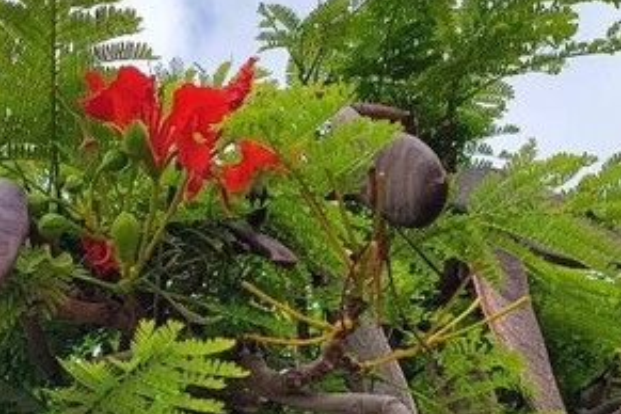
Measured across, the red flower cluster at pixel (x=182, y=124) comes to 14 cm.
